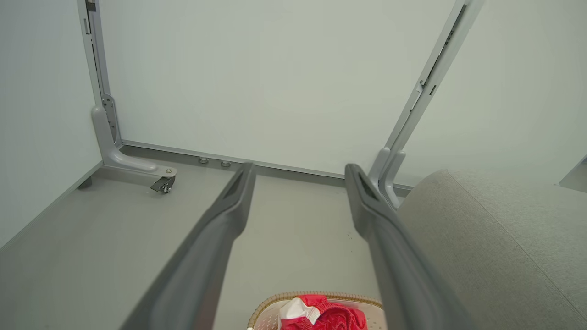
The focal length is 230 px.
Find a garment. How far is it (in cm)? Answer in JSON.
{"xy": [310, 313], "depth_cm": 37.3}
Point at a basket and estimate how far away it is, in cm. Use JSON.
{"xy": [266, 315], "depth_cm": 40.0}
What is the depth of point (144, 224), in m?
0.618
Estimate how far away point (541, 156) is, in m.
0.952
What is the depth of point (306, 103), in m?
0.748
